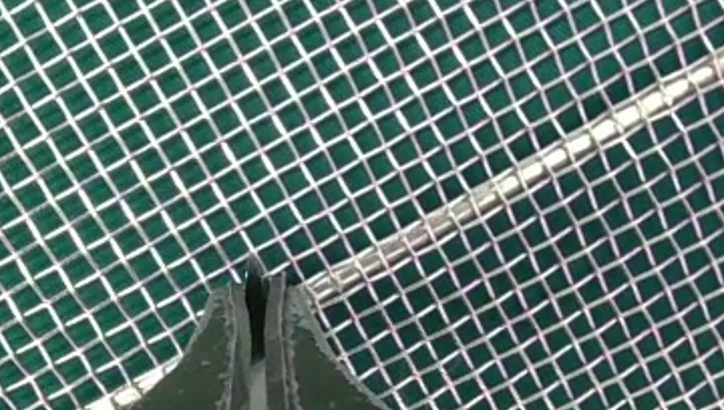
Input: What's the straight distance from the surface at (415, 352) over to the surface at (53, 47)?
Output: 0.086m
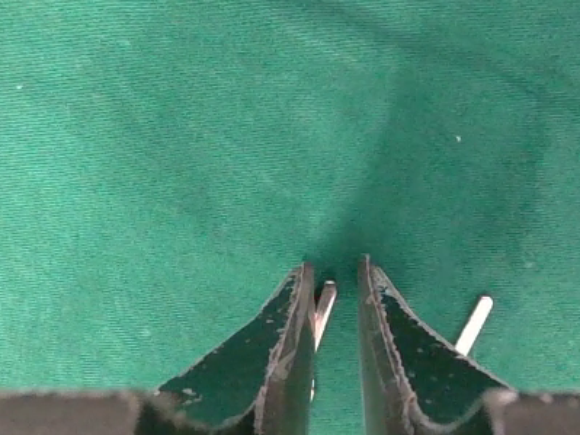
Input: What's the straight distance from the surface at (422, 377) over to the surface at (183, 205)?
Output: 0.081m
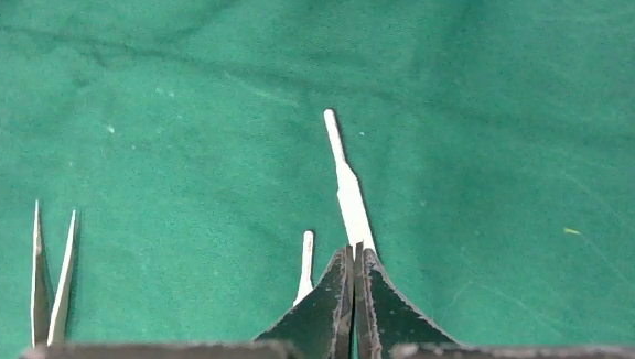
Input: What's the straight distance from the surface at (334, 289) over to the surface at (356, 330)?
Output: 0.022m
